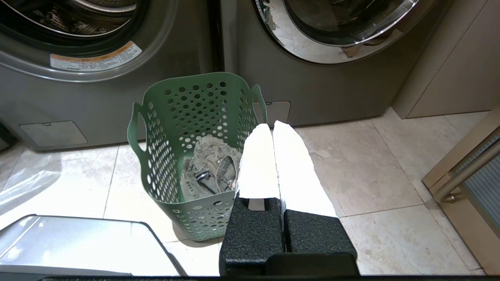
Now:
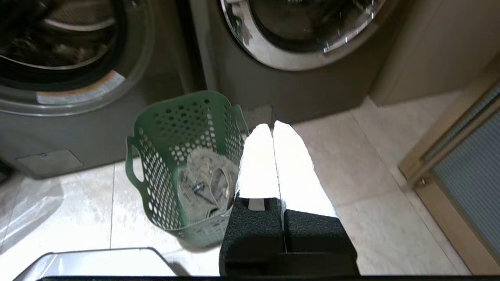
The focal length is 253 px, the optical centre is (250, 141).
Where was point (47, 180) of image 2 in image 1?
[47, 154]
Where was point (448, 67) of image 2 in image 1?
[482, 82]
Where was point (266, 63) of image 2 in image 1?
[292, 51]
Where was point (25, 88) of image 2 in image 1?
[40, 47]
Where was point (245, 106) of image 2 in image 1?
[262, 99]
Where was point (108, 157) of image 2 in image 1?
[113, 136]
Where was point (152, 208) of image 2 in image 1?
[150, 183]
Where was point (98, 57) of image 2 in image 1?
[117, 28]
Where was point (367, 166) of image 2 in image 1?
[388, 177]
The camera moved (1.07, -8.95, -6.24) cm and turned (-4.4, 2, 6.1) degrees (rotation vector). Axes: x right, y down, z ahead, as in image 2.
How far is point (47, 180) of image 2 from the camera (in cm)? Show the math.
Same point in image 1: (47, 154)
Lens distortion: small
With the camera's turn undone = (47, 154) rotated by (4.4, -2, -6.1) degrees = (35, 157)
Disparity in y = 157 - 180 = -23 px
Pixels from centre = 157 - 141 = 16 px
Depth = (focal length * move down - pixels from centre * move ahead) / disparity = (253 * (-8.95) - 16 * (-6.24)) / (-23) = (-2264.35 - (-99.84)) / (-23) = -2164.51 / (-23) = 94.1 cm
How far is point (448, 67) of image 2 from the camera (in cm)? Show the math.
Same point in image 1: (482, 82)
Lens distortion: too large to triangulate
Estimated depth ≈ 101.6 cm
